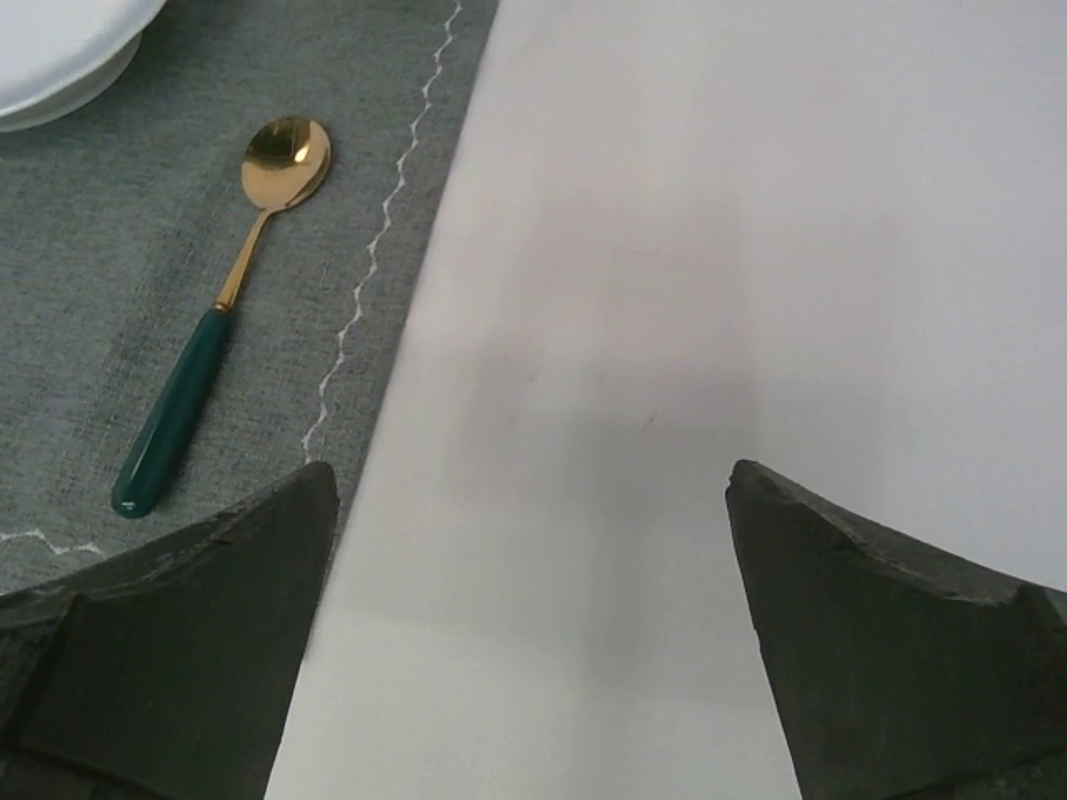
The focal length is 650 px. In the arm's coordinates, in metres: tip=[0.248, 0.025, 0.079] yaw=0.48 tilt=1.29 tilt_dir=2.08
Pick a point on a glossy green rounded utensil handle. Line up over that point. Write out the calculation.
Glossy green rounded utensil handle: at (154, 462)
Spot straight below the gripper: (553, 536)
Gap right in the picture: about -0.140 m
Gap up in the picture: about 0.026 m
Picture right, in the arm's axes = (cos(yaw), sin(yaw)) = (cos(0.48), sin(0.48)) = (0.887, 0.462)
Picture up, in the arm's axes = (-sin(yaw), cos(yaw)) = (-0.462, 0.887)
Move = gap right * picture right + gap up * picture up = -0.140 * (0.887, 0.462) + 0.026 * (-0.462, 0.887) = (-0.136, -0.042) m
Goal = tip + move = (0.248, 0.025) + (-0.136, -0.042) = (0.112, -0.017) m
Distance to move = sqrt((-0.136)^2 + (-0.042)^2) = 0.142 m
Lined up before the move (within 0.02 m)? 0.142 >= 0.02, so no
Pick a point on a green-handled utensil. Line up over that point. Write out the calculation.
Green-handled utensil: at (287, 157)
Spot straight below the gripper: (553, 536)
Gap right in the picture: about -0.112 m
Gap up in the picture: about 0.162 m
Picture right, in the arm's axes = (cos(yaw), sin(yaw)) = (cos(0.48), sin(0.48)) = (0.887, 0.462)
Picture up, in the arm's axes = (-sin(yaw), cos(yaw)) = (-0.462, 0.887)
Move = gap right * picture right + gap up * picture up = -0.112 * (0.887, 0.462) + 0.162 * (-0.462, 0.887) = (-0.174, 0.092) m
Goal = tip + move = (0.248, 0.025) + (-0.174, 0.092) = (0.074, 0.117) m
Distance to move = sqrt((-0.174)^2 + 0.092^2) = 0.197 m
Lined up before the move (within 0.02 m)? 0.197 >= 0.02, so no
